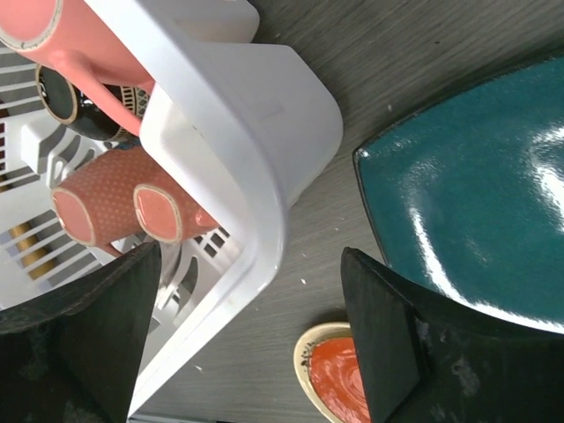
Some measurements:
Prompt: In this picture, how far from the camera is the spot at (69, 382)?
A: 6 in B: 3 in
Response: B

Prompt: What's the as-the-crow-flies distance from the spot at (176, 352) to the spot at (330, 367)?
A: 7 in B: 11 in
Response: A

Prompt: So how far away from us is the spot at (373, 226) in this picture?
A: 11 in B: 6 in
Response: A

